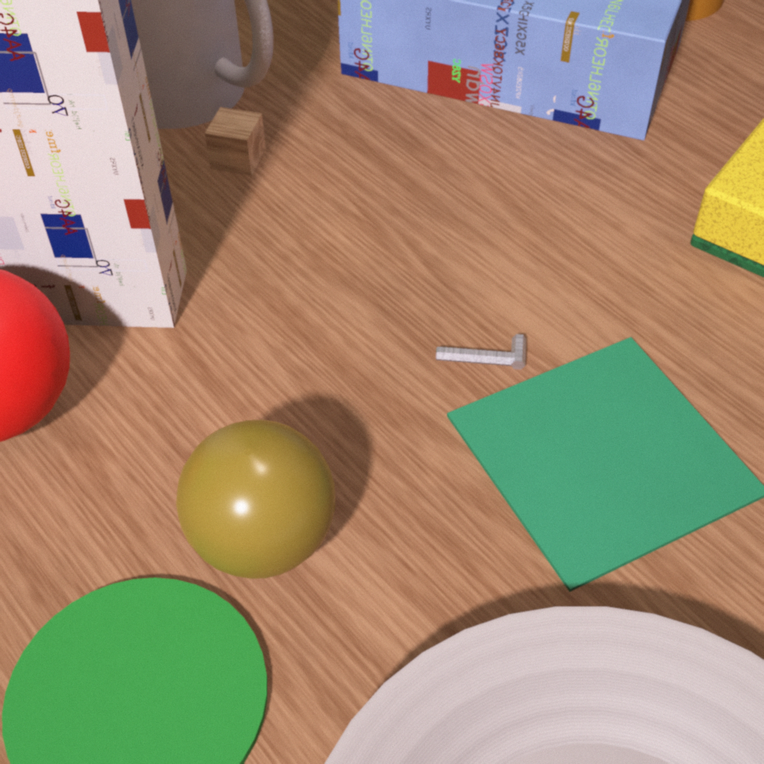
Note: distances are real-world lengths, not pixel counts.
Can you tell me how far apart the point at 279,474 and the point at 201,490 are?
1.07 inches

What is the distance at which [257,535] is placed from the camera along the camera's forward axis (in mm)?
363

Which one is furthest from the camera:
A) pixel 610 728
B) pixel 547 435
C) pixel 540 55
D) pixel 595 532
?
pixel 540 55

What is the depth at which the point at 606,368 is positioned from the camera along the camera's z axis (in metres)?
0.46

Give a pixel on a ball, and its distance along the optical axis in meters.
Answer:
[255, 499], 0.361 meters

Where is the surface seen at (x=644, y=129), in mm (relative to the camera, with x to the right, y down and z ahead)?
(135, -130, 558)

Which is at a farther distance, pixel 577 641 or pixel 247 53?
pixel 247 53

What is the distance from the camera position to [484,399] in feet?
1.48

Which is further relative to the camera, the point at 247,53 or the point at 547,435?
the point at 247,53

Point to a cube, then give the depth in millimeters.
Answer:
(235, 140), 534 millimeters

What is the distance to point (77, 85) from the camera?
15.16 inches

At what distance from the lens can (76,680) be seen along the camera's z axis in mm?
371

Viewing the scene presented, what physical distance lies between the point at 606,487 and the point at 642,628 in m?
0.07

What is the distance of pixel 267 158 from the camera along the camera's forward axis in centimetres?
55.8

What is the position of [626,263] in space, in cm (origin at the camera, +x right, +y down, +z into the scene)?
(11.4, -5.5, 50.6)

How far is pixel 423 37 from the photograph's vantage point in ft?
1.86

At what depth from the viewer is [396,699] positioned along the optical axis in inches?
13.74

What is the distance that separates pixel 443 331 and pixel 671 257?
11.8cm

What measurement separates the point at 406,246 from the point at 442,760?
25.0 cm
